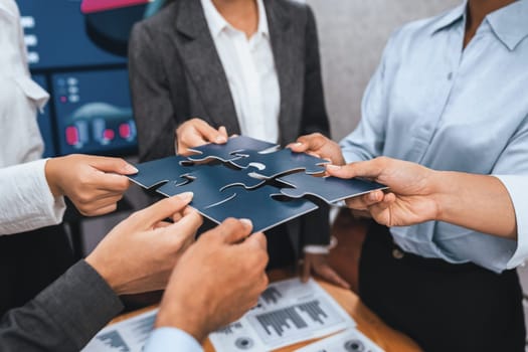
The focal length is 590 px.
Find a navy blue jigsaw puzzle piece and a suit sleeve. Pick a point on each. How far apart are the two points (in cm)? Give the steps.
Navy blue jigsaw puzzle piece: pixel (258, 207), depth: about 75.9 cm
Suit sleeve: pixel (314, 125), depth: about 136.1 cm
Difference in the image plane: about 20.1 cm
Depth difference = 136.1 - 75.9 = 60.2 cm
Straight-line distance = sqrt(difference in the image plane^2 + depth difference^2) = sqrt(20.1^2 + 60.2^2) = 63.5 cm
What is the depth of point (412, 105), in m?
1.00
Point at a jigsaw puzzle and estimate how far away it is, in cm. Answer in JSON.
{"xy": [248, 182], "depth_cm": 80.6}
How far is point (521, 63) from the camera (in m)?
0.90
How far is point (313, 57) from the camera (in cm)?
135.0
